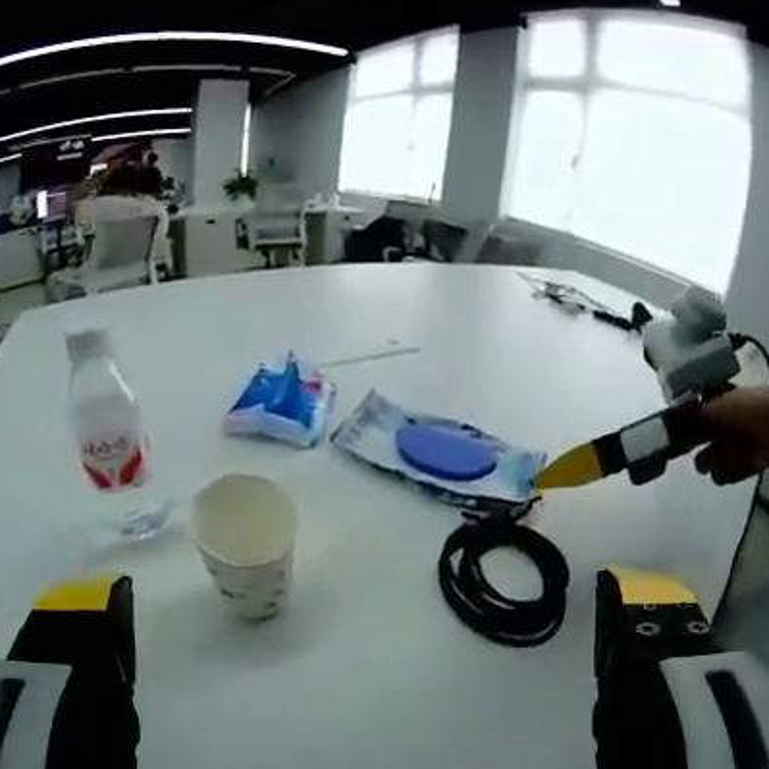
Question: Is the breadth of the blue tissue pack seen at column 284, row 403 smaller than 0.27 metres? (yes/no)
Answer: Yes.

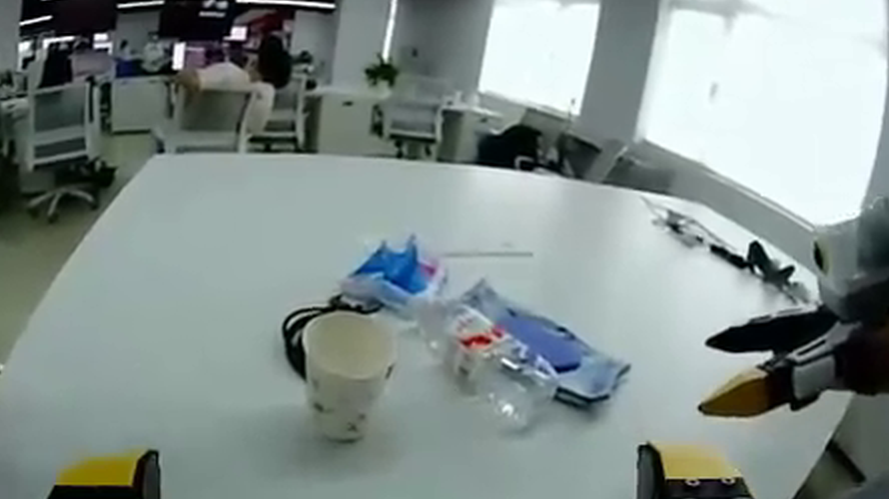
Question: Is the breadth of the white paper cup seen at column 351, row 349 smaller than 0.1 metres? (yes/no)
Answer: Yes.

